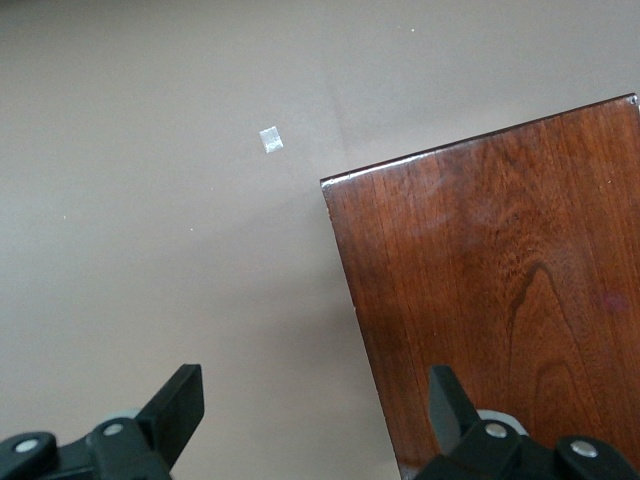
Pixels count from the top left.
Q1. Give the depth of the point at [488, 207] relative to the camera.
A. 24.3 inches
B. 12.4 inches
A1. B

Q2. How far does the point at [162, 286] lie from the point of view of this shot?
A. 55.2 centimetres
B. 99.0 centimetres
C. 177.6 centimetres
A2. A

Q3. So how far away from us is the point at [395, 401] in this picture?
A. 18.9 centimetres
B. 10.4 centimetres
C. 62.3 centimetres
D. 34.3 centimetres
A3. D

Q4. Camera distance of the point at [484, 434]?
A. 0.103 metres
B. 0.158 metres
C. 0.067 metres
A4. A

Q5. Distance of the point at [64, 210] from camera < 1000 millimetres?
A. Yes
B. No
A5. A

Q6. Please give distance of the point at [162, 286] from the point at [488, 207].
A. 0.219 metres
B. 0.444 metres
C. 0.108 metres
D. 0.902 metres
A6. B

